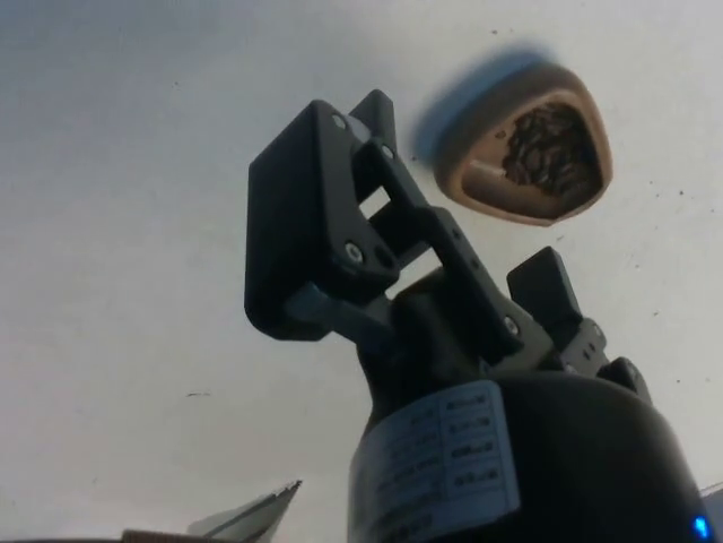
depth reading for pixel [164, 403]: 45.6 cm
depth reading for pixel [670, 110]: 34.4 cm
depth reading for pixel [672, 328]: 49.6 cm
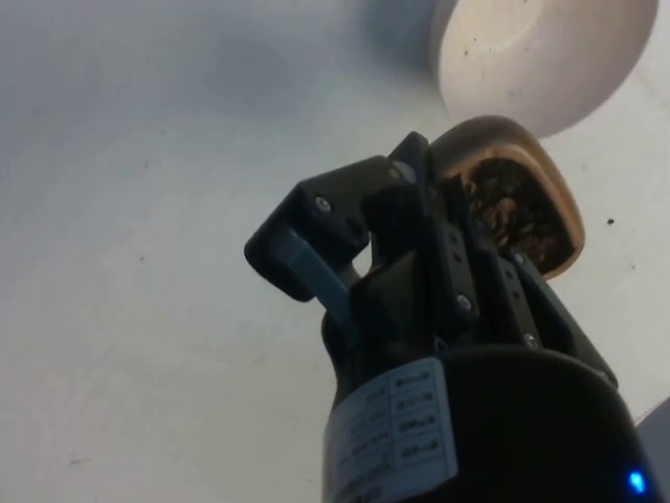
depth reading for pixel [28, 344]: 43.5 cm
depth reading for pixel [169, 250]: 41.3 cm
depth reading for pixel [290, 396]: 55.0 cm
